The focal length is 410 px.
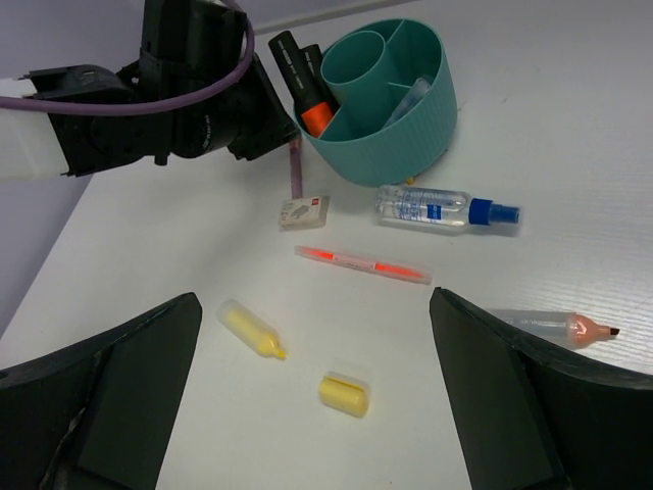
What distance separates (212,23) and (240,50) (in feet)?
0.102

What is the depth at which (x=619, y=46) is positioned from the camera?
372 mm

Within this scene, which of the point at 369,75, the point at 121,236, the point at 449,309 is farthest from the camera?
the point at 121,236

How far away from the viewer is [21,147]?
25.8 cm

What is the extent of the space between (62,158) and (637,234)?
0.420m

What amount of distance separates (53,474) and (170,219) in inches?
20.95

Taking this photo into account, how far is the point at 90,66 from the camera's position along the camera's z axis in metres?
0.307

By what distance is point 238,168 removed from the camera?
54.9 cm

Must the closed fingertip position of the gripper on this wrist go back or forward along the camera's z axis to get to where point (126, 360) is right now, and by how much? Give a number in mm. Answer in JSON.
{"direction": "back", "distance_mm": 54}

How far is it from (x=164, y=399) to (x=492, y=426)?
0.089 meters

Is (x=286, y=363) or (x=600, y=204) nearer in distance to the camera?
(x=600, y=204)

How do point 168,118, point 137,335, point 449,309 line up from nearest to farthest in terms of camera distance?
point 137,335
point 449,309
point 168,118

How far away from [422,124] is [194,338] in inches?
10.81

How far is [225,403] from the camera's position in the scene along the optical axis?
0.397 meters

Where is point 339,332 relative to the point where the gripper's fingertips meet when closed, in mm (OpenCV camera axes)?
(15, 59, 227)

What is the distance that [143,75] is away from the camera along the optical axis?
0.307m

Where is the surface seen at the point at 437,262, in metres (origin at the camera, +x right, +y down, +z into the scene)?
(0.097, 0.013, 0.362)

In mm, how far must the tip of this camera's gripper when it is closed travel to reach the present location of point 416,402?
212

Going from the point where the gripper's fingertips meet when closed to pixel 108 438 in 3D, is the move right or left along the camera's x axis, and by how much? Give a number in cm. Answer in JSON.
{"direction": "left", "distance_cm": 4.3}

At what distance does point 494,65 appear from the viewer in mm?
428

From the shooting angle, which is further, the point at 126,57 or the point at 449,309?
the point at 126,57

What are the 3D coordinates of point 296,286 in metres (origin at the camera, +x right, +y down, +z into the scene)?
(-0.033, 0.040, 0.420)

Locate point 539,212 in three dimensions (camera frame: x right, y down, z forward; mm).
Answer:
(179, -30, 340)

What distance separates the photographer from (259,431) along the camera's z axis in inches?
14.50

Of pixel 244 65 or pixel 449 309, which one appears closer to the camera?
pixel 449 309

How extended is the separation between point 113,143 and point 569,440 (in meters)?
0.318

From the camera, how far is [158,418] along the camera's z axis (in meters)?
0.113
